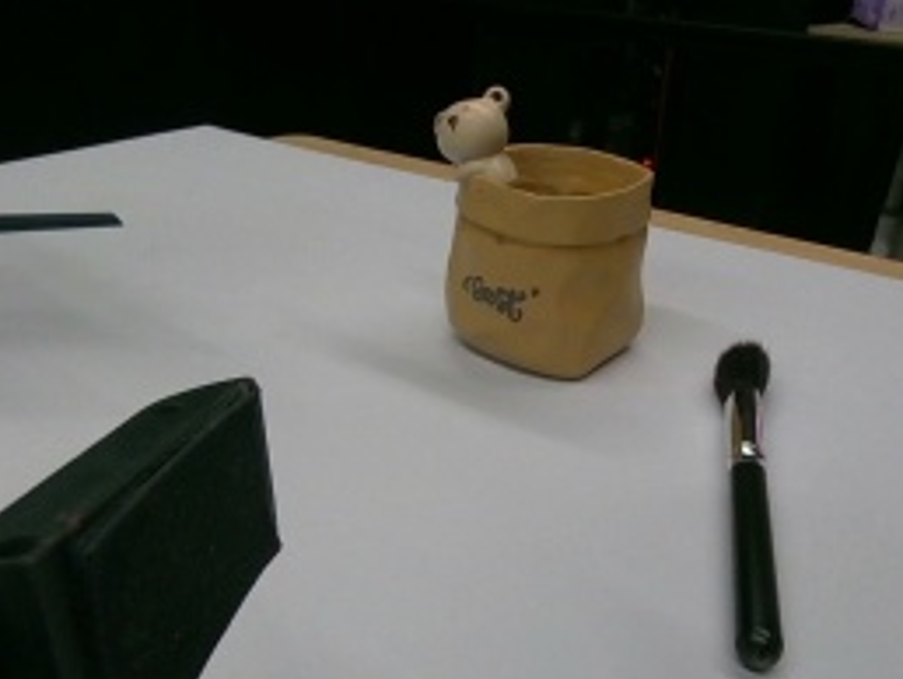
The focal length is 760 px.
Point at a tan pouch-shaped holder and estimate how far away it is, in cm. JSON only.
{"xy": [544, 292], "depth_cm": 29.0}
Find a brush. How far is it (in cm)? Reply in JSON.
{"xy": [743, 369], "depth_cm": 29.0}
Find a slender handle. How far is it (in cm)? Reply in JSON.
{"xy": [761, 631], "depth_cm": 18.5}
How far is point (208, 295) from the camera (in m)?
0.370
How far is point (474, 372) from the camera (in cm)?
31.5
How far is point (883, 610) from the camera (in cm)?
20.8
